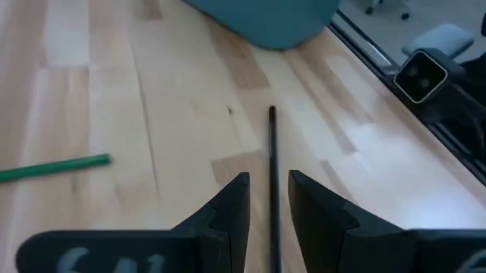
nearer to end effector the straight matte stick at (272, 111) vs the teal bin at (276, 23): straight matte stick
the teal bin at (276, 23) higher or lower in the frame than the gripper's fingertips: higher
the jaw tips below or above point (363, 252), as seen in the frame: above
